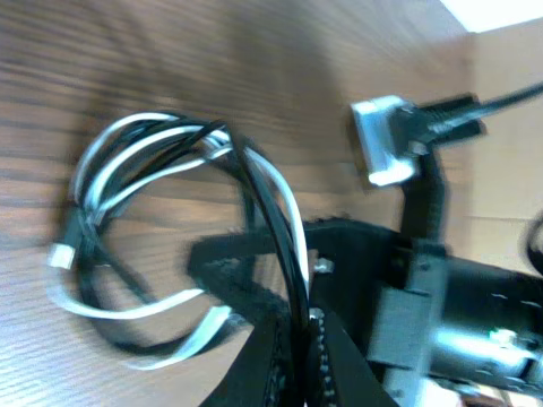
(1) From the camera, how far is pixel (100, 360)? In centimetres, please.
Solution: 23.2 centimetres, roughly.
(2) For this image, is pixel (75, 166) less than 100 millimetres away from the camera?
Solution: no
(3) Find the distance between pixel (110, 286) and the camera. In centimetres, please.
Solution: Approximately 23.5 centimetres.
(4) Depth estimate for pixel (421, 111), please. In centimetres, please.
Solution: About 16.1 centimetres from the camera.
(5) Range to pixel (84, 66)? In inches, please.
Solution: Estimated at 8.6 inches.
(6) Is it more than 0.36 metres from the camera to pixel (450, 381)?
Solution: no
